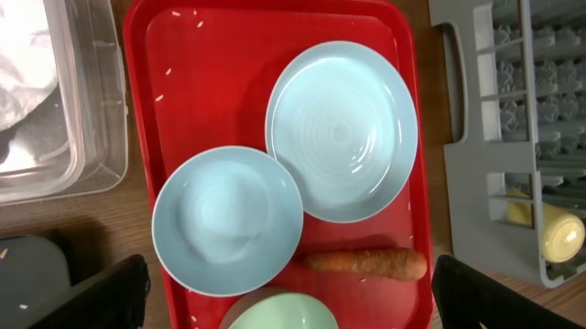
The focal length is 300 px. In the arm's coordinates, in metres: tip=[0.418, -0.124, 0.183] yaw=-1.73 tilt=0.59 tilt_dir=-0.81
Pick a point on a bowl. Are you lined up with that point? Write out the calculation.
Bowl: at (229, 211)
Where the gripper would land: (213, 200)
Error right in the image ≈ 0.015 m
Error up in the image ≈ -0.011 m
Image right, in the arm's axes = (cos(yaw), sin(yaw)) = (cos(-1.73), sin(-1.73)) = (-0.159, -0.987)
Image up, in the arm's axes = (-sin(yaw), cos(yaw)) = (0.987, -0.159)
Move = error right × image right + error up × image up = 0.015 × (-0.159, -0.987) + (-0.011) × (0.987, -0.159) = (-0.013, -0.013) m
Goal = tip + move = (0.418, -0.124) + (-0.013, -0.013) = (0.405, -0.137) m
Distance to move = √((-0.013)² + (-0.013)²) = 0.018 m
Lined up (within 0.02 m)? 0.018 < 0.02, so yes
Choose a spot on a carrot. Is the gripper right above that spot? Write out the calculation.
Carrot: at (399, 264)
Where the gripper would land: (213, 200)
Error right in the image ≈ 0.195 m
Error up in the image ≈ -0.073 m
Image right, in the arm's axes = (cos(yaw), sin(yaw)) = (cos(-1.73), sin(-1.73)) = (-0.159, -0.987)
Image up, in the arm's axes = (-sin(yaw), cos(yaw)) = (0.987, -0.159)
Move = error right × image right + error up × image up = 0.195 × (-0.159, -0.987) + (-0.073) × (0.987, -0.159) = (-0.103, -0.181) m
Goal = tip + move = (0.418, -0.124) + (-0.103, -0.181) = (0.315, -0.305) m
Distance to move = √((-0.103)² + (-0.181)²) = 0.208 m
Lined up (within 0.02 m)? 0.208 ≥ 0.02, so no
